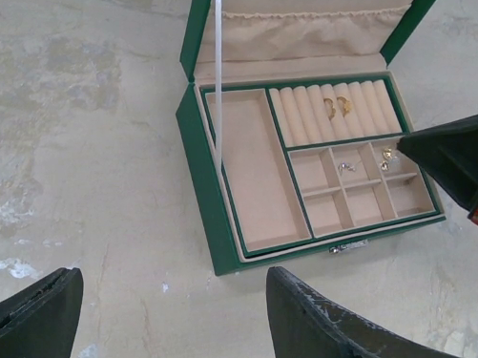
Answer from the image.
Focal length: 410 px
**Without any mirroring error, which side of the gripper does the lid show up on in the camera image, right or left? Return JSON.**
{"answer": "right"}

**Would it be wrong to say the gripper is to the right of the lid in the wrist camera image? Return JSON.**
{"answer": "yes"}

